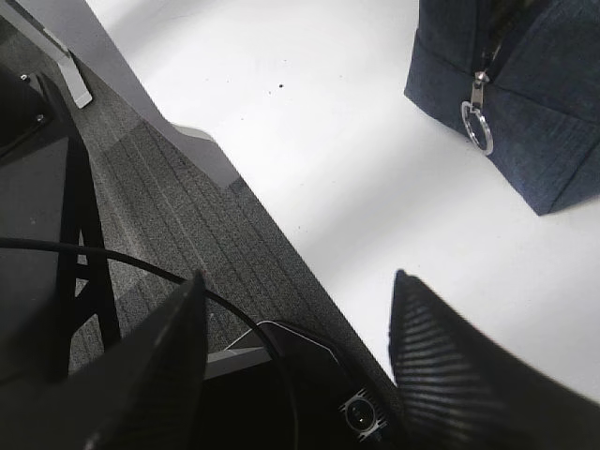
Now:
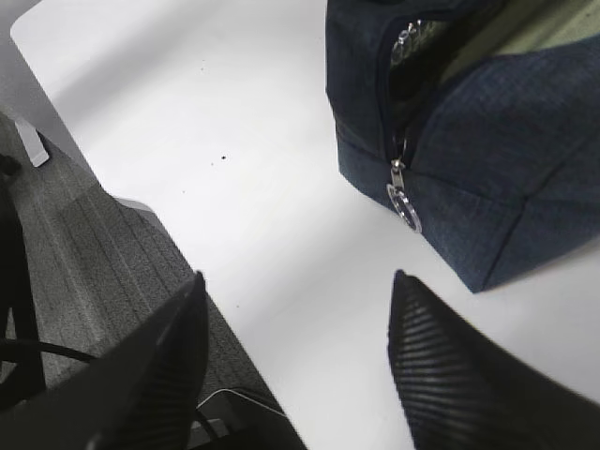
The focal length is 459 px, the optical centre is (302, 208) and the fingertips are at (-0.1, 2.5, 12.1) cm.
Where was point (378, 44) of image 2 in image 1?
out of view
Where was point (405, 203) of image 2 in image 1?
[480, 122]
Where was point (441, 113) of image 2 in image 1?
[545, 19]
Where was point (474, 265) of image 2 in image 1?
[545, 187]
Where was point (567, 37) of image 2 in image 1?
out of view
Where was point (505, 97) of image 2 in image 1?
out of view
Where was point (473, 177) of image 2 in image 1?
[562, 93]
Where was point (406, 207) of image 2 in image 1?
[480, 125]
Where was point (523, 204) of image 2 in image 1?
out of view
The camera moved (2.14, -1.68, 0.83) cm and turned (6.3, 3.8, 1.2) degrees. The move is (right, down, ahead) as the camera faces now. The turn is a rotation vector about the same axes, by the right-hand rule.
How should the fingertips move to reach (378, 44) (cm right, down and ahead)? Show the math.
Same point in image 1: out of view, so can't triangulate
Depth ~ 16.4 cm
Right of the camera = (x - centre x) * depth / focal length = (378 - 302) * 16.4 / 459 = 2.7 cm
Down from the camera = (y - centre y) * depth / focal length = (44 - 208) * 16.4 / 459 = -5.9 cm
Offset = (right, down, depth) - fingertips = (2.7, -5.9, 16.4) - (-0.1, 2.5, 12.1) = (2.8, -8.4, 4.3) cm
Between the fingers? no
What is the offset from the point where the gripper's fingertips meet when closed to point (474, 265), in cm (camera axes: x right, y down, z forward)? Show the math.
Same point in image 1: (545, 187)
Lens distortion: small
Without the rotation = (545, 187) rotated by (-6.3, -3.8, -1.2) degrees = (507, 233)
Disparity in x = 507 - 474 = 33 px
Pixels from centre = 507 - 302 = 205 px
Depth = (focal length * move right - pixels from centre * move ahead) / disparity = (459 * 2.14 - 205 * 0.83) / 33 = (982.26 - 170.15) / 33 = 812.11 / 33 = 24.6 cm
Right of the camera = (x - centre x) * depth / focal length = (474 - 302) * 24.6 / 459 = 9.2 cm
Down from the camera = (y - centre y) * depth / focal length = (265 - 208) * 24.6 / 459 = 3.1 cm
Offset = (right, down, depth) - fingertips = (9.2, 3.1, 24.6) - (-0.1, 2.5, 12.1) = (9.3, 0.6, 12.5) cm
Between the fingers? no
